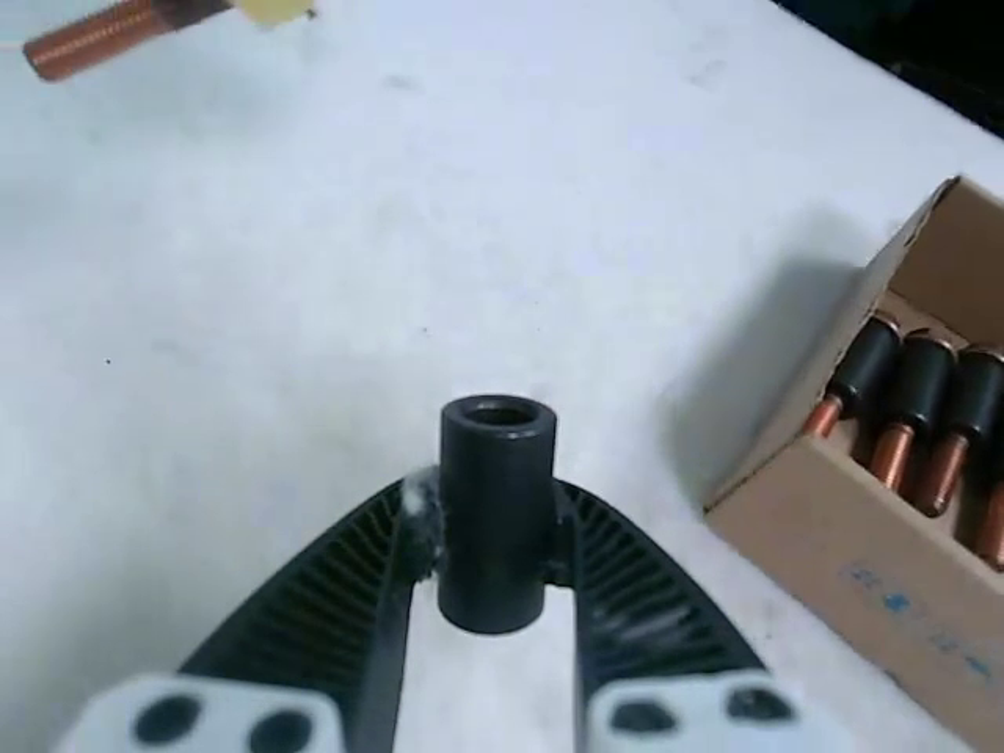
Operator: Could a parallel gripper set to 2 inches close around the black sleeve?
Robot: Yes
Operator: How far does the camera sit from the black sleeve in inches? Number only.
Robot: 4.6
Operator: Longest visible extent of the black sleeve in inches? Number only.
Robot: 1.6
